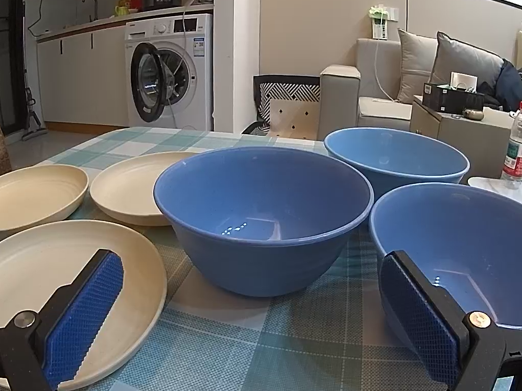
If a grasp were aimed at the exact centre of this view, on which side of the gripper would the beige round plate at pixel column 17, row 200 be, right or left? left
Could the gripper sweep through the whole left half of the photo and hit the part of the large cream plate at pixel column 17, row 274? yes
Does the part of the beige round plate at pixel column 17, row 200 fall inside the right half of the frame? no
